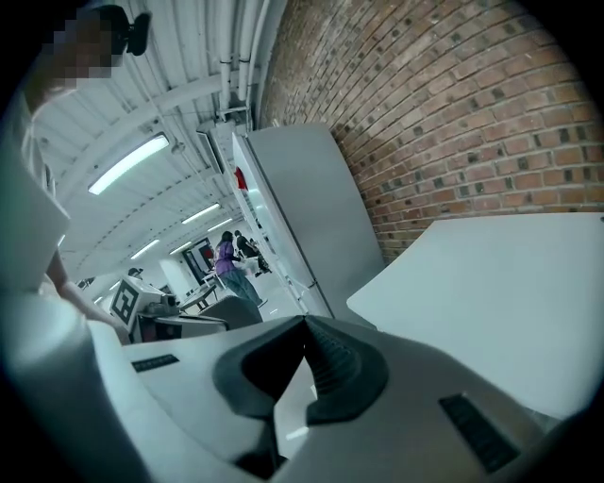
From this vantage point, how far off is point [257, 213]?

Roughly 99.9cm

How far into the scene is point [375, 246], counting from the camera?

Roughly 86.8cm

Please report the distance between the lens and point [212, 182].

Roughly 309.1cm

